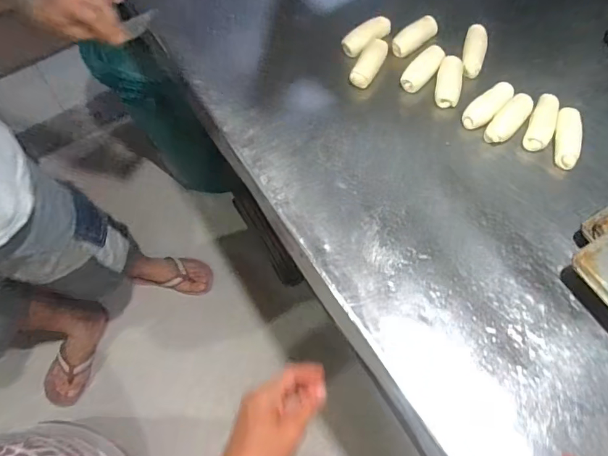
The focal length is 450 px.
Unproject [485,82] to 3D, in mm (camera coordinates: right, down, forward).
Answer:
(297, -236, 707)

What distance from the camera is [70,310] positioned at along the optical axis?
1.298 m

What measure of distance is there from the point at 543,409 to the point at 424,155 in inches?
15.06

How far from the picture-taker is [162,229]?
59.30 inches

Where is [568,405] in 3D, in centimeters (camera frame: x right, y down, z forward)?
(30.7, 20.6, 47.8)

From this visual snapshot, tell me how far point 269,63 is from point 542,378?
63.5cm

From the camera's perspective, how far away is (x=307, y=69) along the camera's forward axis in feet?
2.569

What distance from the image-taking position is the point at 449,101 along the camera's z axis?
0.679 m

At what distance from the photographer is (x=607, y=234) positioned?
1.700 ft

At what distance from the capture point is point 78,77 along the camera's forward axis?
1.943 metres

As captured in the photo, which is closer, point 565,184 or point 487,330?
point 487,330

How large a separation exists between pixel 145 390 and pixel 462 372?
1.089 m

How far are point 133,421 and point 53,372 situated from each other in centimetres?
25.2

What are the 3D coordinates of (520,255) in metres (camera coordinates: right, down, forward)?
(0.294, 0.038, 0.575)

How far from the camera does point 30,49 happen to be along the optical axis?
186.1cm

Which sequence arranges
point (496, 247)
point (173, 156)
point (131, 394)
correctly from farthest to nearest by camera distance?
point (173, 156) → point (131, 394) → point (496, 247)

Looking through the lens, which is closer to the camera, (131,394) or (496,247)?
(496,247)

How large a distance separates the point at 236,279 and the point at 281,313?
0.198 meters

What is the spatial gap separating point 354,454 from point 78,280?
86.6cm

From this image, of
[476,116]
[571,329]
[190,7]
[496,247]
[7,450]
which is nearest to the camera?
[571,329]

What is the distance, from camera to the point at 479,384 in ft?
1.691

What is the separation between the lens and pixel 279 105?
0.746m
